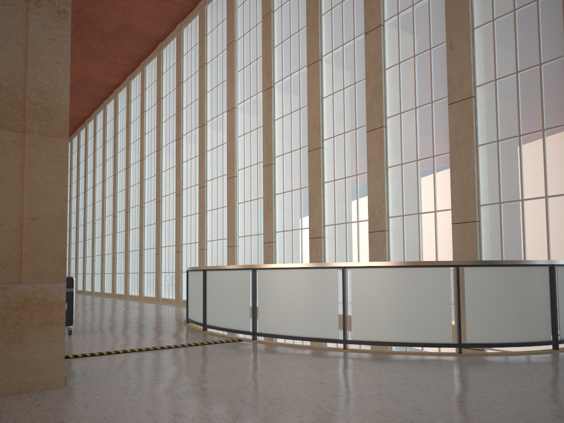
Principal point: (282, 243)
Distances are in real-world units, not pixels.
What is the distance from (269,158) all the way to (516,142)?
11398 millimetres

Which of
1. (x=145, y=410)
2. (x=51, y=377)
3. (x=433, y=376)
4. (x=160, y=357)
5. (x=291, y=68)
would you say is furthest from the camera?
(x=291, y=68)

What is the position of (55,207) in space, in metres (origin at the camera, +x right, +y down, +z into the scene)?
(-3.20, -0.50, 6.87)

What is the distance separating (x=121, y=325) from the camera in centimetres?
1499

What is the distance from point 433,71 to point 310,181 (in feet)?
20.9

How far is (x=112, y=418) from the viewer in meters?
5.28

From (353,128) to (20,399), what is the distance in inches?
565

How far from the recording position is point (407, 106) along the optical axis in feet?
51.4

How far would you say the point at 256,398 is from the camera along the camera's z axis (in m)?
6.09

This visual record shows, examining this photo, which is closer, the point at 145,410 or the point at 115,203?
the point at 145,410

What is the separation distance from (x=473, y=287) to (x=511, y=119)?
5.94 metres

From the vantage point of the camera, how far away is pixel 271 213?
2160cm

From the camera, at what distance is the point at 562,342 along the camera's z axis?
9.54m

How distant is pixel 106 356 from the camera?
9.39 meters

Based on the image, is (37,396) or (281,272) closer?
(37,396)

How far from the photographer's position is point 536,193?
1224 centimetres

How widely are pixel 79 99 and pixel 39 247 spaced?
42.0 meters

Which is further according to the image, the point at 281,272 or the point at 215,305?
the point at 215,305

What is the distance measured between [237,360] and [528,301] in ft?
18.5

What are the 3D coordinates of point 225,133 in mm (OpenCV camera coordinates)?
(-2968, -5806, 25621)

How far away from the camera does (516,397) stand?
6.00 metres

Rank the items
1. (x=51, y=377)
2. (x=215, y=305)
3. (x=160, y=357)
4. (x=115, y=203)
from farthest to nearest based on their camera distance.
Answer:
(x=115, y=203) → (x=215, y=305) → (x=160, y=357) → (x=51, y=377)

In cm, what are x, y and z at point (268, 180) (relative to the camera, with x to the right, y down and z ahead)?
(-61, -281, 2189)
